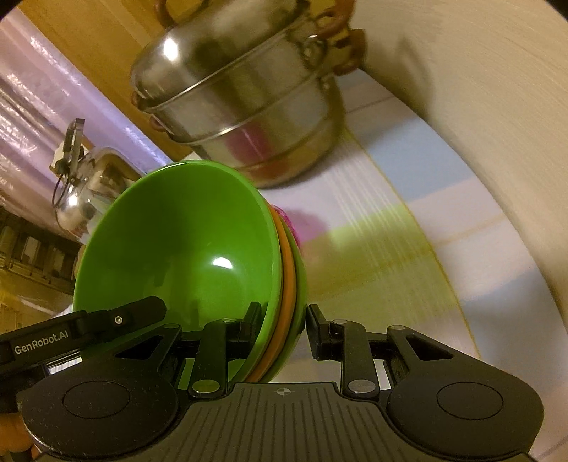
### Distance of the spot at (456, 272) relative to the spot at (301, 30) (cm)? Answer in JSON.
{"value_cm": 32.4}

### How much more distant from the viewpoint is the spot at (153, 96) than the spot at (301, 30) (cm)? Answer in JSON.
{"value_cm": 4.5}

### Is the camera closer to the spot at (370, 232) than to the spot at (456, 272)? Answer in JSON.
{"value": false}

